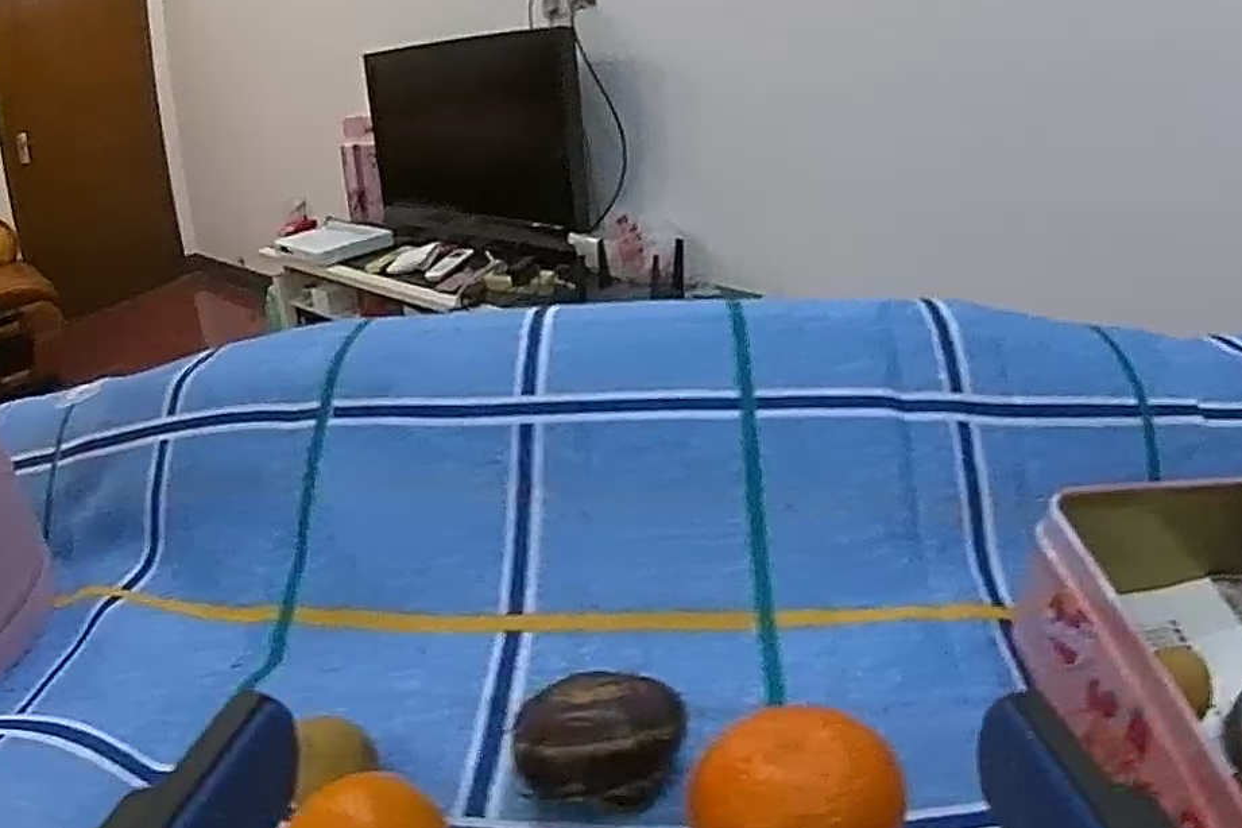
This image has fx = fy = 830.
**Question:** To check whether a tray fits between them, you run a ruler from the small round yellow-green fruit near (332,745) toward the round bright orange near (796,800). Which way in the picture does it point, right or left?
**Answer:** Right.

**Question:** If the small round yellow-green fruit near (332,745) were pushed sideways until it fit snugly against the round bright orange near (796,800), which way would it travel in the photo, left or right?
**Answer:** Right.

